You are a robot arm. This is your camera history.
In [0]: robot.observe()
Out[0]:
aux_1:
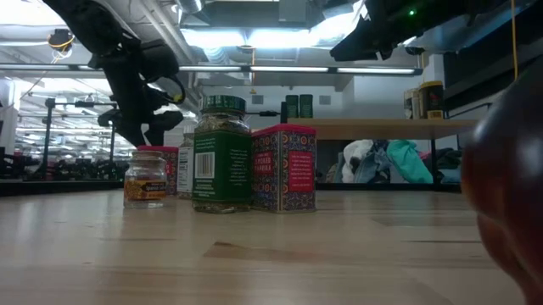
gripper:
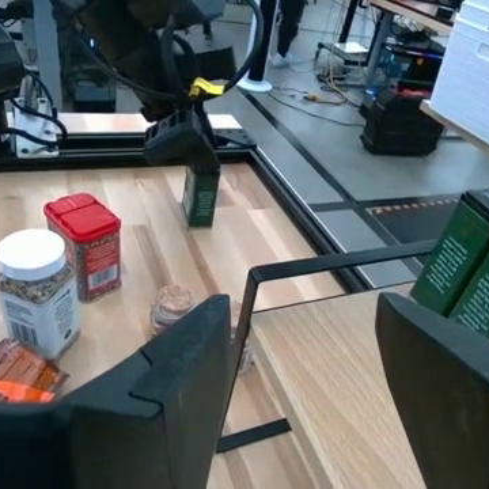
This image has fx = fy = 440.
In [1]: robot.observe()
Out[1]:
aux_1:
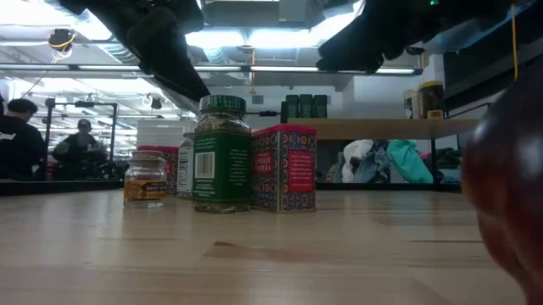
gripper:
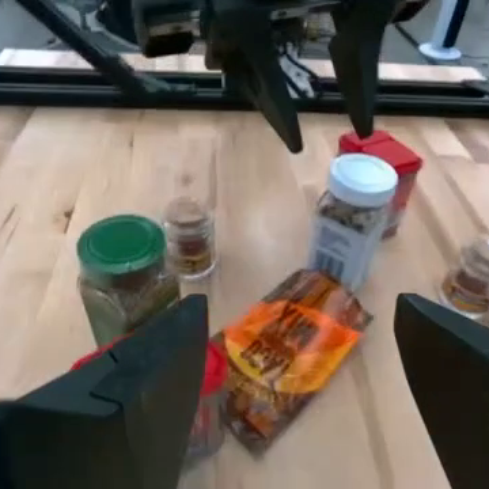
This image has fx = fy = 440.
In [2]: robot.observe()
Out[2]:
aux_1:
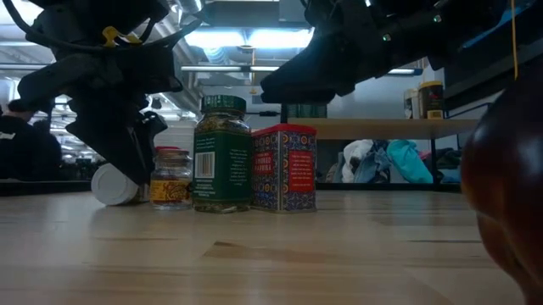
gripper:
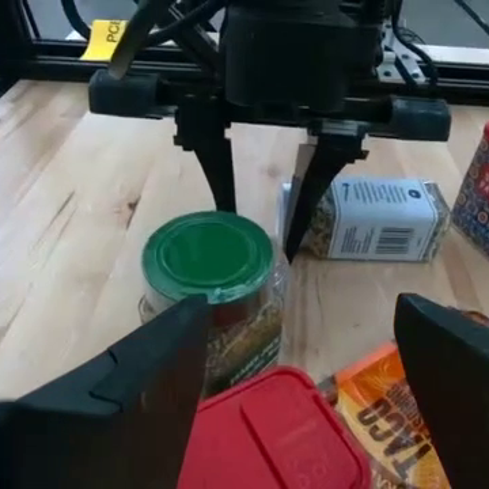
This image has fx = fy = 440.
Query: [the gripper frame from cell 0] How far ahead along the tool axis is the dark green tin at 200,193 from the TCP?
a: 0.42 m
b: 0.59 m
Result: a
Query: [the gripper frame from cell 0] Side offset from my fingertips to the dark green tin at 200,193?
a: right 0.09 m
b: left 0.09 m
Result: b
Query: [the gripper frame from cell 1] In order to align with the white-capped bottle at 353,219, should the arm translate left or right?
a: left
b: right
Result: b
